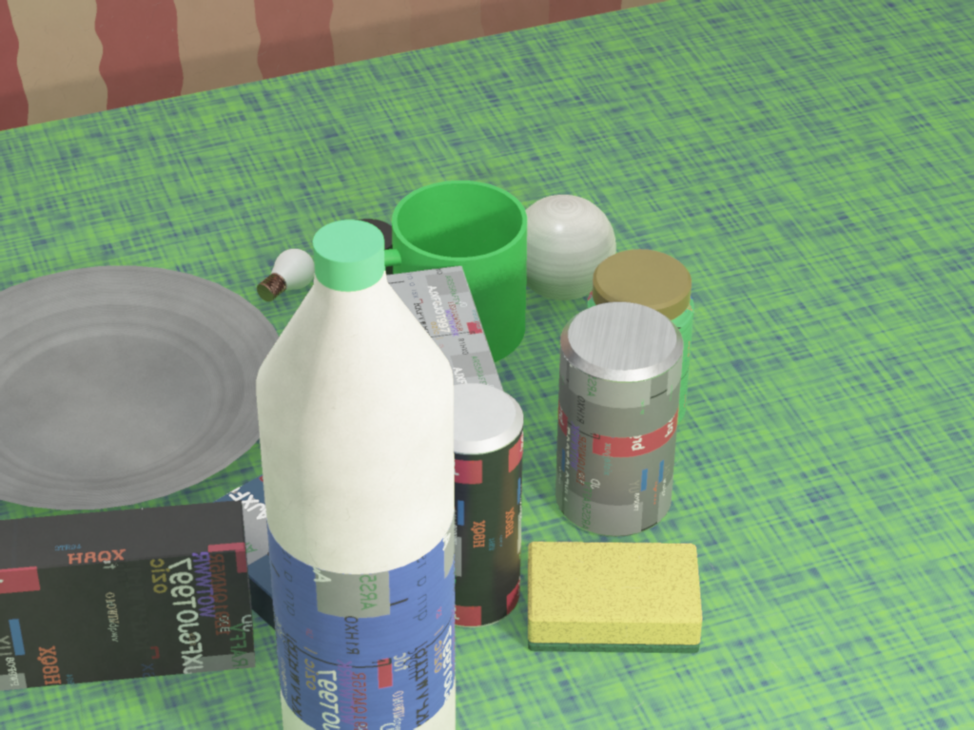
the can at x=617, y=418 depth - 4.0 feet
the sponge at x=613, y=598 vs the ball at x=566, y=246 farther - The ball
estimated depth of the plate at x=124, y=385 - 4.5 feet
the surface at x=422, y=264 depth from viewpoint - 4.4 feet
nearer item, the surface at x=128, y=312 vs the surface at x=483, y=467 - The surface at x=483, y=467
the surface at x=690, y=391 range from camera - 4.5 feet
